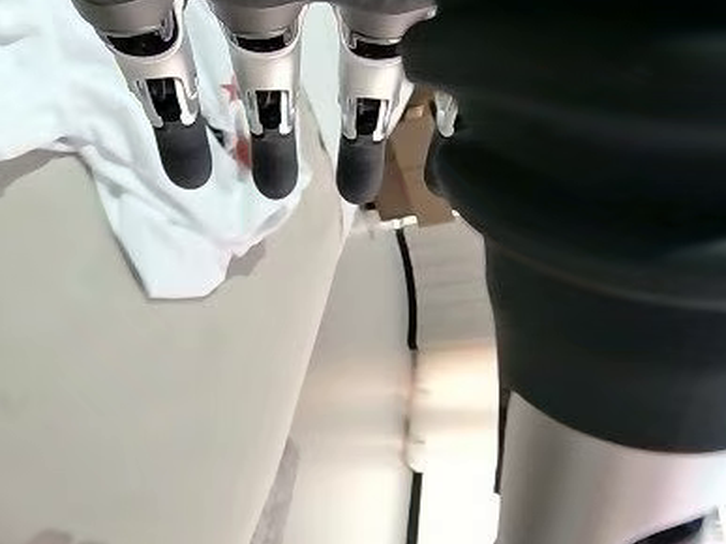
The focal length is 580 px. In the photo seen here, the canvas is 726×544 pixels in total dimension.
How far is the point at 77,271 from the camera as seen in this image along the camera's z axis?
0.33 m

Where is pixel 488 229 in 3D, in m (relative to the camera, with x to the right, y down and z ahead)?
(0.014, -0.005, 0.067)

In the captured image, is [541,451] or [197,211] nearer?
[541,451]

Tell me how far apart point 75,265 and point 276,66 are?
0.23 meters

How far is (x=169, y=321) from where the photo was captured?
0.40 meters

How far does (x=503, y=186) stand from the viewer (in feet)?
0.21

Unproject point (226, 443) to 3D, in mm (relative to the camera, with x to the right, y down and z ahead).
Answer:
(-109, 138, 456)

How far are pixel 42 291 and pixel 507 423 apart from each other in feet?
0.99

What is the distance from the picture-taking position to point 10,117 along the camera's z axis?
10.97 inches

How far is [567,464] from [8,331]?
1.012 feet

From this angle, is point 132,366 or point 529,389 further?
point 132,366

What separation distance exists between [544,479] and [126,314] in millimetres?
334

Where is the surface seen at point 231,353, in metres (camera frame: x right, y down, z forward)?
(-0.106, 0.066, 0.465)

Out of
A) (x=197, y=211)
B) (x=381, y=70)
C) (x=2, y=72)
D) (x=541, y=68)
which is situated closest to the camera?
(x=541, y=68)

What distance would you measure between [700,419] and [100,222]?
33.0 centimetres

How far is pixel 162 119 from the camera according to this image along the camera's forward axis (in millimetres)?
149

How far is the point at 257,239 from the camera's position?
0.46 meters

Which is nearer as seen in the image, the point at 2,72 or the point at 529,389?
the point at 529,389

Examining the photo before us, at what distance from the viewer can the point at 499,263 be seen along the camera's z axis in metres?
0.07

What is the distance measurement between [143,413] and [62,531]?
0.08 m

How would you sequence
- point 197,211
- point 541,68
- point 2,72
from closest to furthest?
point 541,68 → point 2,72 → point 197,211

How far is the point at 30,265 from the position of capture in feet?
1.00

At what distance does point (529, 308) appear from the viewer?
0.225ft
